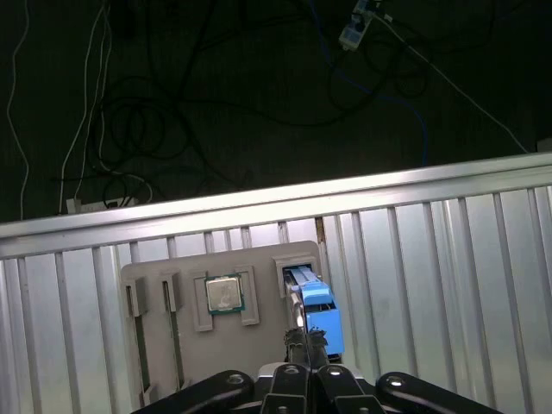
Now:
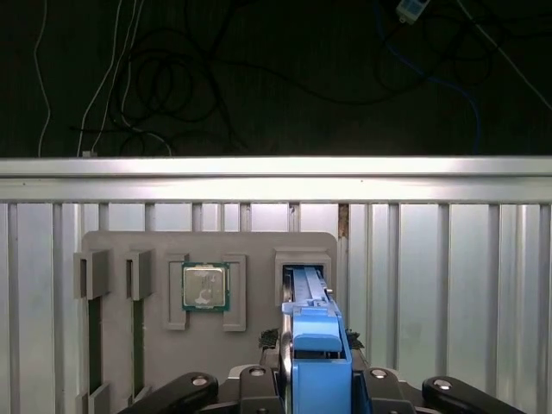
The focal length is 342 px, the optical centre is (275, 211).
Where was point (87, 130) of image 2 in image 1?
[67, 179]
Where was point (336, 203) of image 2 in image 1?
[313, 217]
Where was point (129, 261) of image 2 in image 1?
[164, 282]
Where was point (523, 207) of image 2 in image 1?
[447, 202]
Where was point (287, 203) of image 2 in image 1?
[276, 222]
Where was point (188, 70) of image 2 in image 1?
[159, 112]
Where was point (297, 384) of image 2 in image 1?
[307, 324]
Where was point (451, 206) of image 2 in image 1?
[396, 208]
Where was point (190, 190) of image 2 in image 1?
[200, 222]
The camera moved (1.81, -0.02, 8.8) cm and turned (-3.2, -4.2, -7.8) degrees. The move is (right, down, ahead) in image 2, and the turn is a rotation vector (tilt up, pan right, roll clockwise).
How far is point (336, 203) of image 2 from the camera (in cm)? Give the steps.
In image 1: (313, 217)
Lens distortion: small
Without the rotation = (313, 217) rotated by (3.2, 4.2, 7.8) degrees = (339, 205)
Disparity in x = 339 - 336 = 3 px, too small to triangulate
Estimated depth: about 27.6 cm
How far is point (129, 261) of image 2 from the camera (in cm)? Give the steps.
In image 1: (164, 282)
Lens distortion: small
Without the rotation = (164, 282) rotated by (3.2, 4.2, 7.8) degrees = (185, 248)
Disparity in x = 185 - 129 = 56 px
Pixels from centre = 185 - 275 = -90 px
Depth = (focal length * move right - pixels from centre * move ahead) / disparity = (342 * 1.81 - (-90) * 8.8) / 56 = (619.02 - (-792)) / 56 = 1411.02 / 56 = 25.2 cm
